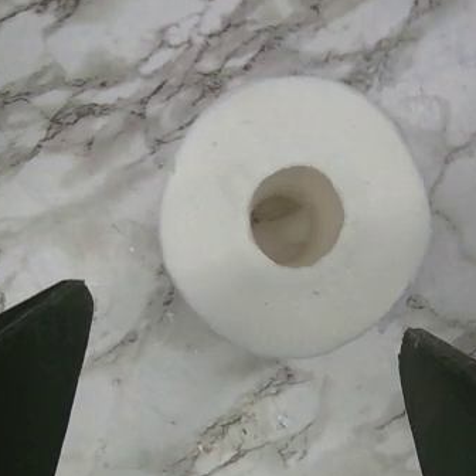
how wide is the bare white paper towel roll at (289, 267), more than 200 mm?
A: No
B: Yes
A
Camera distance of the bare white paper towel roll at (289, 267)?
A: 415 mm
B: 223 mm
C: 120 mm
B
